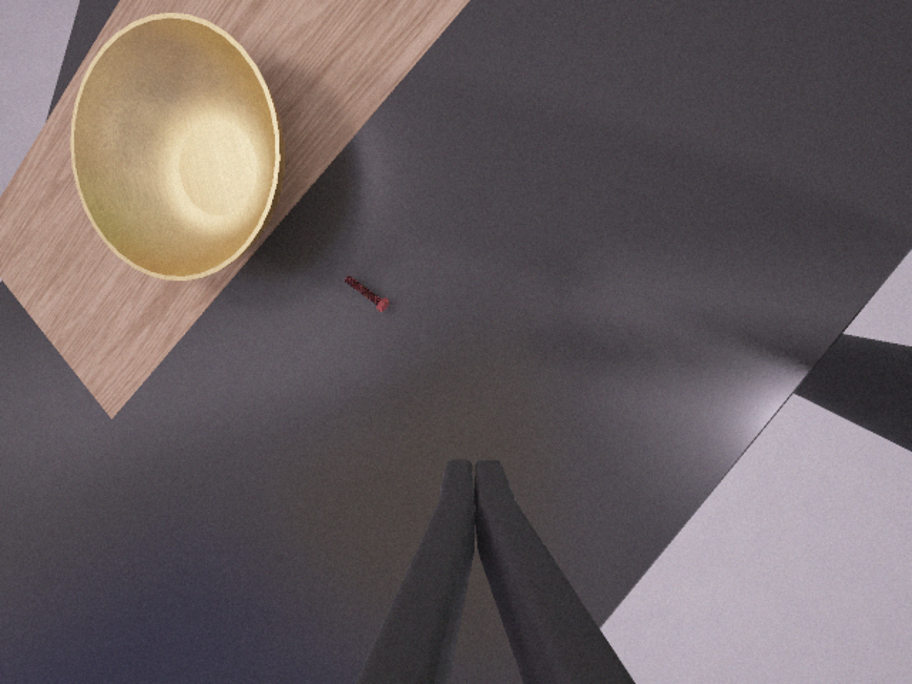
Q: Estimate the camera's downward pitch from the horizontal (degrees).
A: 74
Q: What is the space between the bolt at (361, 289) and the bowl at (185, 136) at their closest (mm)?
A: 61
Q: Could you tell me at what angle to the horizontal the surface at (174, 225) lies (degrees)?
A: 36
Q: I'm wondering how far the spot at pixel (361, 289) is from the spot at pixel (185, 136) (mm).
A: 183
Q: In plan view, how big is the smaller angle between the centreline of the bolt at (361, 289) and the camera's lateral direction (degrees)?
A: 34
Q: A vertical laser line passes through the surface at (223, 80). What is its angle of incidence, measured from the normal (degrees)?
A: 40
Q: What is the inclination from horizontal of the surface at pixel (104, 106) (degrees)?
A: 60
